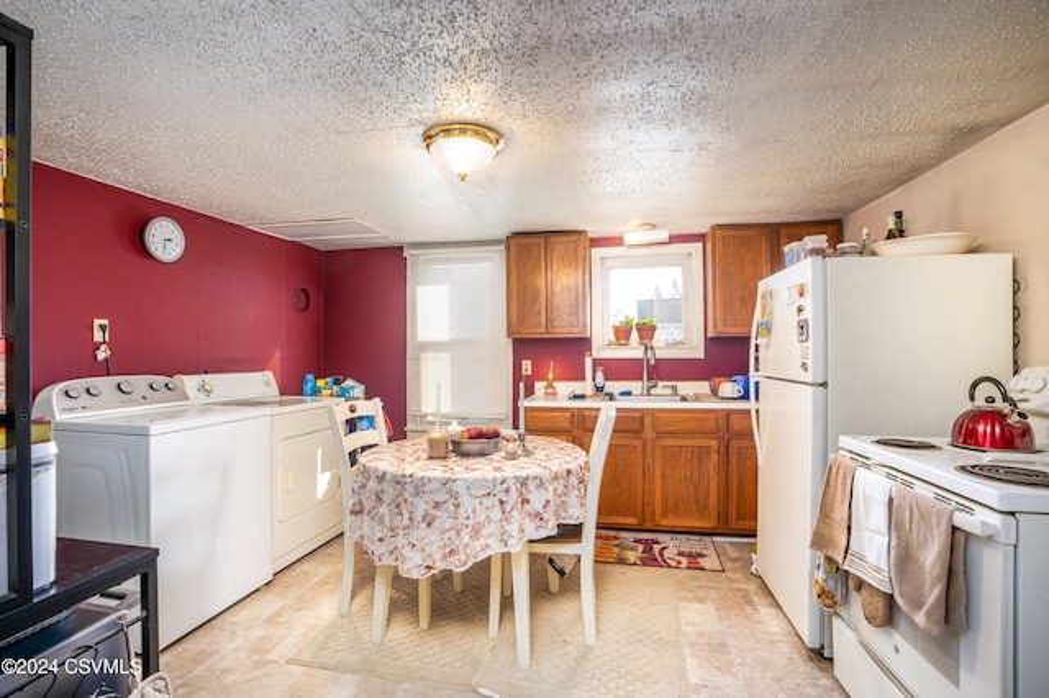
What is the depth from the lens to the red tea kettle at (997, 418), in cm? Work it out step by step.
Opposite edges: (950, 432), (1034, 432)
True span parallel to the image plane ≈ 26.8 cm
Span in the image = 1034 - 950 = 84 px
Focal length ≈ 520 px
Depth = focal length * true span / span in the image = 520 * 26.8 / 84 = 165.9 cm
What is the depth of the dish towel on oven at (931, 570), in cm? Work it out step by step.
Opposite edges: (927, 495), (927, 633)
True span parallel to the image plane ≈ 35.7 cm
Span in the image = 633 - 495 = 138 px
Depth = focal length * true span / span in the image = 520 * 35.7 / 138 = 134.5 cm
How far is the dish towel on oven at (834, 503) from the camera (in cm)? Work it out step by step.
Opposite edges: (848, 457), (826, 556)
True span parallel to the image plane ≈ 35.2 cm
Span in the image = sqrt((848 - 826)^2 + (556 - 457)^2) = 101 px
Depth = focal length * true span / span in the image = 520 * 35.2 / 101 = 181.2 cm
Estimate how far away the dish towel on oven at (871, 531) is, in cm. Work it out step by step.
Opposite edges: (869, 470), (868, 583)
True span parallel to the image plane ≈ 34.6 cm
Span in the image = sqrt((869 - 868)^2 + (583 - 470)^2) = 113 px
Depth = focal length * true span / span in the image = 520 * 34.6 / 113 = 159.2 cm
